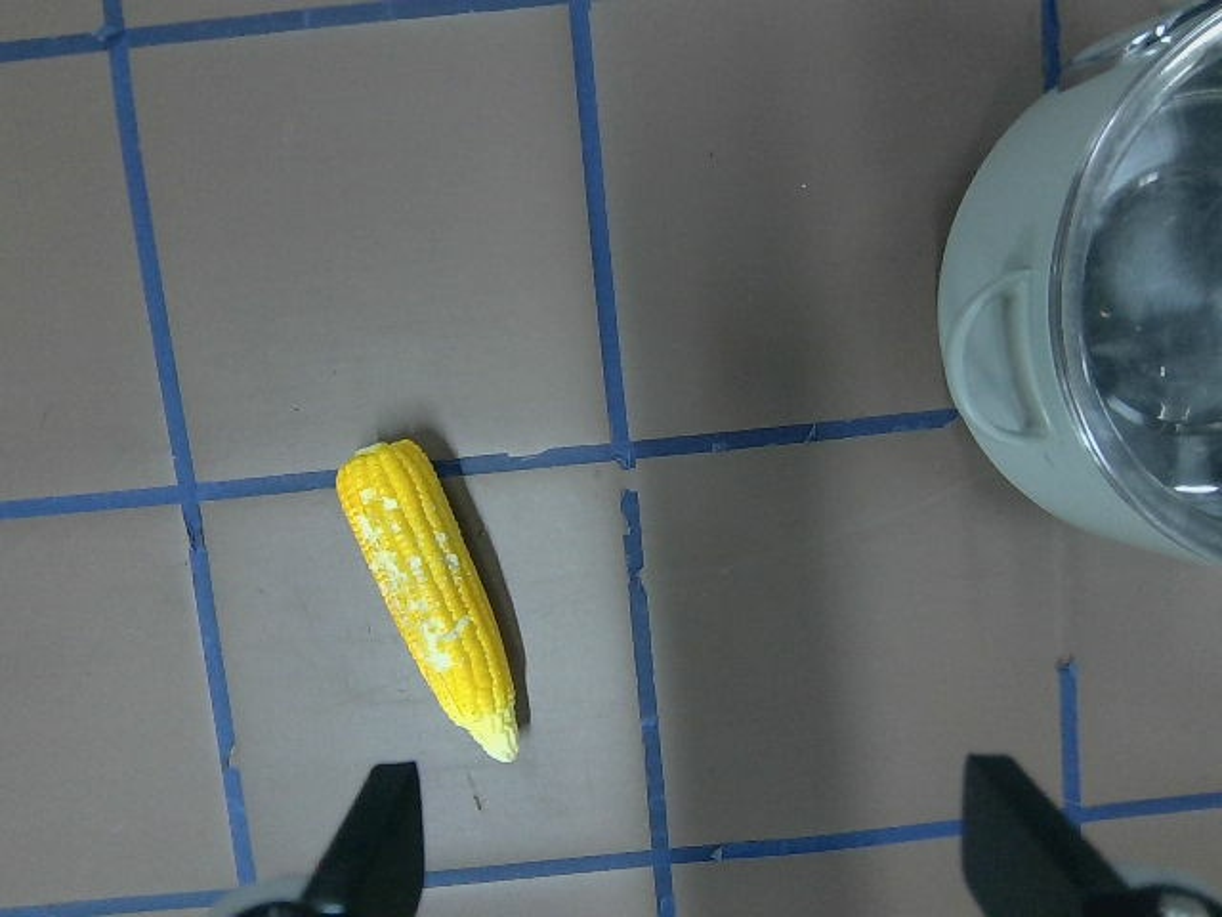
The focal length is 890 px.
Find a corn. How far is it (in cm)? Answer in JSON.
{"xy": [392, 497], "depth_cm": 44.4}
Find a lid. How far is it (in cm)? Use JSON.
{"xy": [1138, 249], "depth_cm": 43.0}
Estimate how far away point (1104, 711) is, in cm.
51.0
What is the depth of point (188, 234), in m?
0.473
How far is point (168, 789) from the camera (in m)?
0.510
